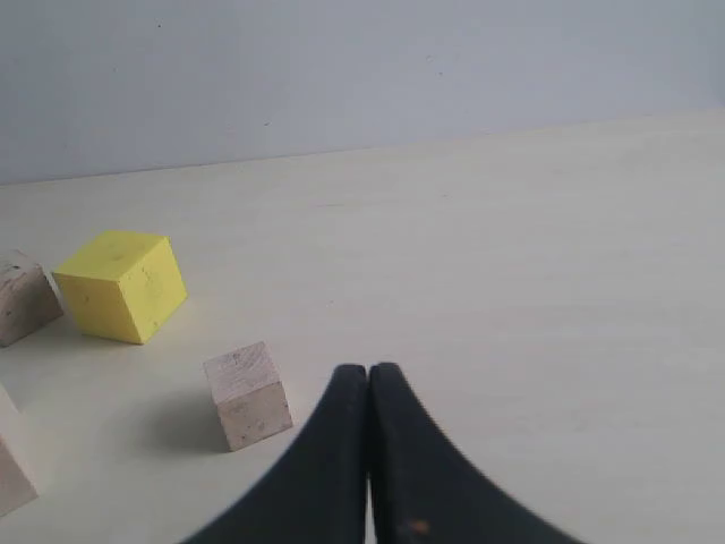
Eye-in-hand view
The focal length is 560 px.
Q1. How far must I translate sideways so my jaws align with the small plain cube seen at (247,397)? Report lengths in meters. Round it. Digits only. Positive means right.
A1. -0.06

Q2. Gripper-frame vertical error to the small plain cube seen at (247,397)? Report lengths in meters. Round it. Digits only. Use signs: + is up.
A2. -0.12

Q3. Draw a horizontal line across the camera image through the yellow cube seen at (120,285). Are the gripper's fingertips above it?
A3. no

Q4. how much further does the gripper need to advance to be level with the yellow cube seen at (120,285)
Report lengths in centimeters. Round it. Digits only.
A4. 26

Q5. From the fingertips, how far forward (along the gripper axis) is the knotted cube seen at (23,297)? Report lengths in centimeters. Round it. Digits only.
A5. 30

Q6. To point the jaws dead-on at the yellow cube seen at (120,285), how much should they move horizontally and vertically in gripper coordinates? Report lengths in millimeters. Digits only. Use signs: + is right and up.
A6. -166, -87

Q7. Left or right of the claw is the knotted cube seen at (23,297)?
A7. left

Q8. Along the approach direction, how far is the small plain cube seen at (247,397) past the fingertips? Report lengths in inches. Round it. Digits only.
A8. 7

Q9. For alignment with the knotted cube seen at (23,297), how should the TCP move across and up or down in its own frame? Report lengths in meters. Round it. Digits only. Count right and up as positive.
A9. -0.26, -0.11

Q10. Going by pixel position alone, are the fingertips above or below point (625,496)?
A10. above

